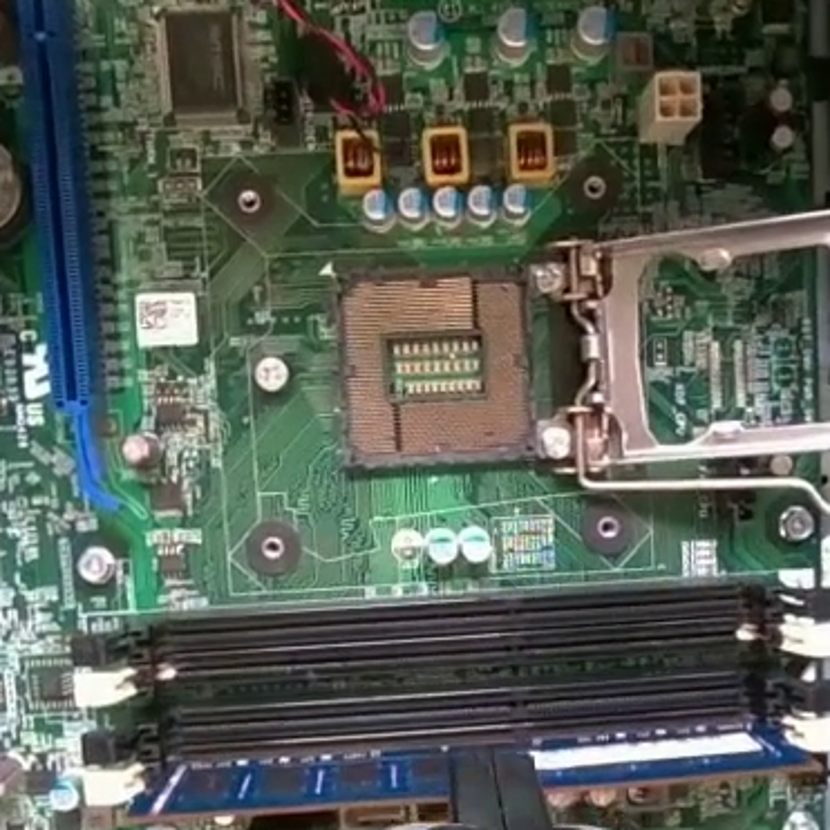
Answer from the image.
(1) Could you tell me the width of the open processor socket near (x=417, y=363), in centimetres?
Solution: 4cm.
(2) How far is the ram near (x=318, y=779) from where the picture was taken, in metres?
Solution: 0.18m.
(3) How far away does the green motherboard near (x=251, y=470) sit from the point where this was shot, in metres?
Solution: 0.20m.
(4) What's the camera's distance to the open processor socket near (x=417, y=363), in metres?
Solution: 0.19m.
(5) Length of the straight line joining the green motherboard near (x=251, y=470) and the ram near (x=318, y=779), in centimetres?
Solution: 7cm.
